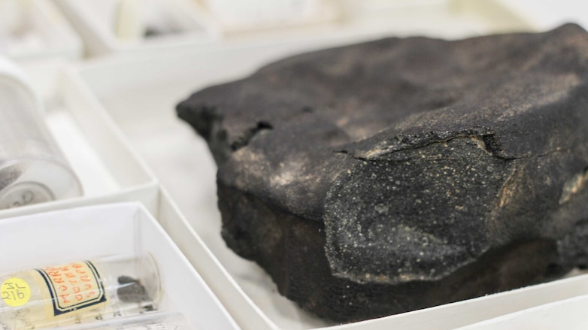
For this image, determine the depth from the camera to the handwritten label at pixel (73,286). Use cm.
34.3 cm
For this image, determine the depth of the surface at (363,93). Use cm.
42.1 cm
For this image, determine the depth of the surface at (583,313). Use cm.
34.9 cm
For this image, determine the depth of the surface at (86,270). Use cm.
35.0 cm
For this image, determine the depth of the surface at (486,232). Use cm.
35.7 cm
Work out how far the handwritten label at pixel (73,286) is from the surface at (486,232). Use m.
0.132 m
